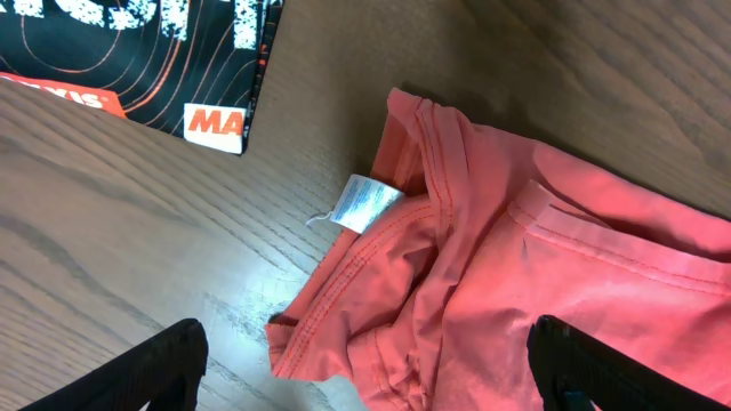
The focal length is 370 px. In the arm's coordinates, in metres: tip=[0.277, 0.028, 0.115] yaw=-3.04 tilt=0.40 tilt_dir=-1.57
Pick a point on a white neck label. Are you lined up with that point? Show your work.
White neck label: at (366, 204)
Spot straight below the gripper: (358, 252)
Gap right in the image: about 0.004 m
Gap up in the image: about 0.027 m
Image right, in the arm's axes = (cos(yaw), sin(yaw)) = (cos(-3.04), sin(-3.04)) = (-0.995, -0.101)
Image up, in the arm's axes = (-sin(yaw), cos(yaw)) = (0.101, -0.995)
Move = gap right * image right + gap up * image up = 0.004 * (-0.995, -0.101) + 0.027 * (0.101, -0.995) = (-0.001, -0.027) m
New position = tip + move = (0.277, 0.028) + (-0.001, -0.027) = (0.276, 0.001) m
Distance to move = sqrt((-0.001)^2 + (-0.027)^2) = 0.027 m
Lined up (within 0.02 m)? 0.027 >= 0.02, so no
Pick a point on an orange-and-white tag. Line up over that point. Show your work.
Orange-and-white tag: at (217, 123)
Spot straight below the gripper: (358, 252)
Gap right in the image: about -0.077 m
Gap up in the image: about 0.071 m
Image right, in the arm's axes = (cos(yaw), sin(yaw)) = (cos(-3.04), sin(-3.04)) = (-0.995, -0.101)
Image up, in the arm's axes = (-sin(yaw), cos(yaw)) = (0.101, -0.995)
Move = gap right * image right + gap up * image up = -0.077 * (-0.995, -0.101) + 0.071 * (0.101, -0.995) = (0.084, -0.063) m
New position = tip + move = (0.277, 0.028) + (0.084, -0.063) = (0.361, -0.035) m
Distance to move = sqrt(0.084^2 + (-0.063)^2) = 0.105 m
Lined up already (within 0.02 m)? 0.105 >= 0.02, so no
